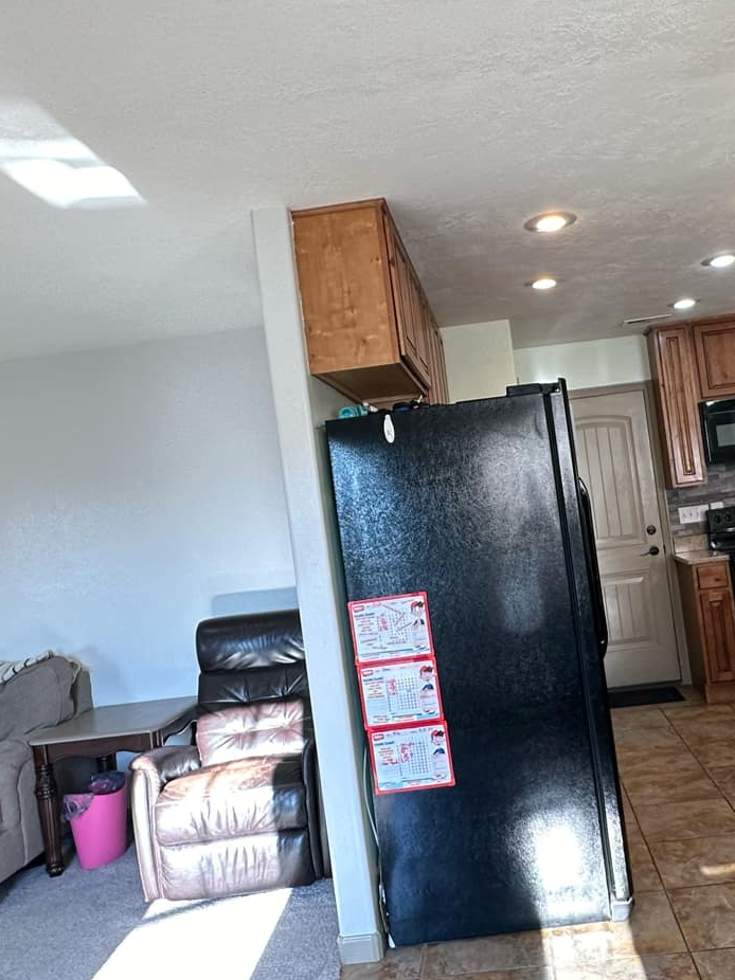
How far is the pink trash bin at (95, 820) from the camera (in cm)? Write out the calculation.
Opposite edges: (95, 777), (95, 868)
Physical size: about 39.1 cm
Size in the image = 868 - 777 = 91 px
Focal length: about 920 px
Distance from the camera = focal length * physical size / size in the image = 920 * 39.1 / 91 = 395.3 cm
